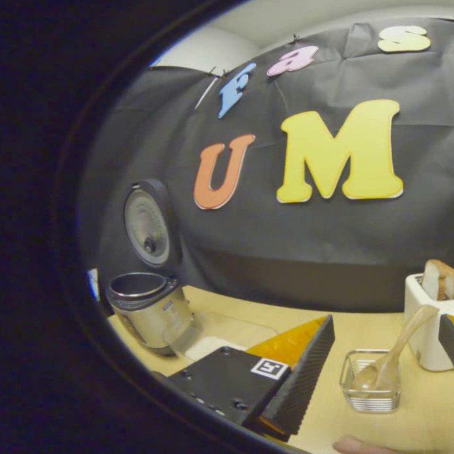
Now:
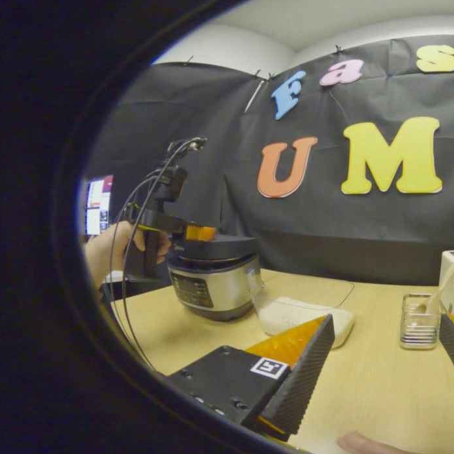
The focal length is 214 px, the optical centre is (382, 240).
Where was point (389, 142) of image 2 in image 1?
[334, 133]
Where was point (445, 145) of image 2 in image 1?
[407, 134]
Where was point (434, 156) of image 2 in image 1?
[391, 148]
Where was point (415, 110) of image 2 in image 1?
[371, 94]
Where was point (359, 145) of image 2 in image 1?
[298, 139]
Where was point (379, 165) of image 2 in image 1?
[321, 163]
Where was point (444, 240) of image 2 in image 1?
[409, 260]
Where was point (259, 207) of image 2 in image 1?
[195, 221]
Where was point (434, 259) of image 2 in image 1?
[396, 284]
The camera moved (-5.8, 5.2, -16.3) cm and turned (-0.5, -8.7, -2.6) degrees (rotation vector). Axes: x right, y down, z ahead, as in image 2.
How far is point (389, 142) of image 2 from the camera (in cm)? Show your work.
Match in image 1: (334, 133)
Lens distortion: too large to triangulate
Estimated depth: about 67.2 cm
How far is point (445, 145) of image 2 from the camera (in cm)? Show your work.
Match in image 1: (407, 134)
Lens distortion: too large to triangulate
Estimated depth: about 60.9 cm
